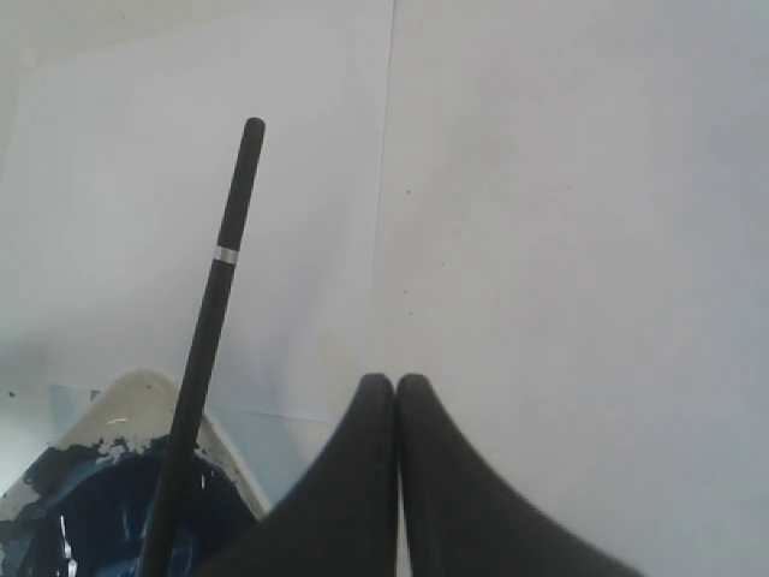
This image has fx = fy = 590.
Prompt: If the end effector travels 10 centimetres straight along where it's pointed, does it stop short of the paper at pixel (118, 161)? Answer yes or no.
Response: Yes.

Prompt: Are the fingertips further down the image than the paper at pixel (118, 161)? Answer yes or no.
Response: Yes.

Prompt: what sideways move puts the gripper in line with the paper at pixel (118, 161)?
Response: Left: 6.1 inches.

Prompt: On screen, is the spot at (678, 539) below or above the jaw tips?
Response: Below.

